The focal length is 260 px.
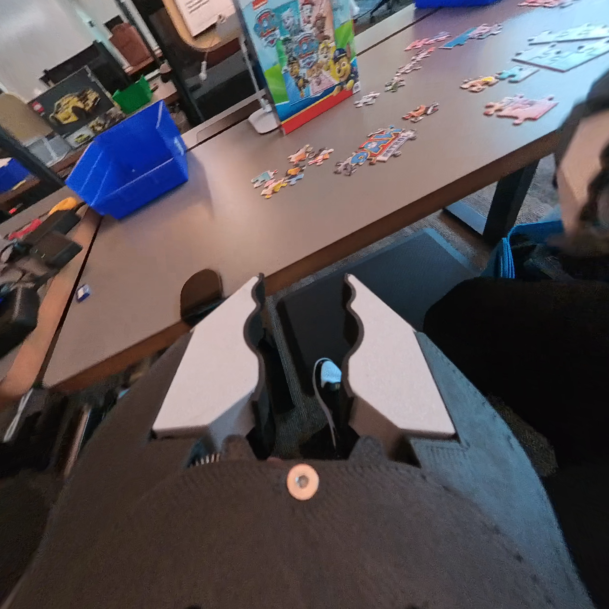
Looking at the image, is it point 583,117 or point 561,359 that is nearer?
point 583,117

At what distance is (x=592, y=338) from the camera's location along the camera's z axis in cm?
29.1

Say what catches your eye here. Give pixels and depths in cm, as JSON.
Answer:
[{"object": "shoe", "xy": [329, 375], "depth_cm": 88.3}, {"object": "brown table", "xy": [198, 231], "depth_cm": 42.8}, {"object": "upright puzzle box", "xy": [303, 59], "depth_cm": 45.2}, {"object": "dark floor mat", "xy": [379, 280], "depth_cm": 113.7}, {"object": "blue bin", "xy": [132, 161], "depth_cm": 71.7}]

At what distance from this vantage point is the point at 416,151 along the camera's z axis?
34.8 cm

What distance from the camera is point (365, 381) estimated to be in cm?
7.4

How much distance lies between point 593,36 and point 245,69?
1506 mm

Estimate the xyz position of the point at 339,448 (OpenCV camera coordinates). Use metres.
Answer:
(0.111, 0.456, 0.811)

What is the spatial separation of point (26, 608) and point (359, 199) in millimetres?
366

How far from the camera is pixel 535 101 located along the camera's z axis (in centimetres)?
32.2

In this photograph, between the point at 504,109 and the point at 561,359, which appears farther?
the point at 504,109

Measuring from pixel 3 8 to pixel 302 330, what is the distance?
797.5cm

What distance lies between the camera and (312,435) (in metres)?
0.885

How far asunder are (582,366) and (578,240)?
247 mm

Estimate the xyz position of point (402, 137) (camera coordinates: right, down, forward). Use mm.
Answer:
(145, -245, 376)

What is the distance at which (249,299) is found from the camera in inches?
4.36

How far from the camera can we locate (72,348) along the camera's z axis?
0.364 metres

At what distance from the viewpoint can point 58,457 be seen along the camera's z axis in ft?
0.635
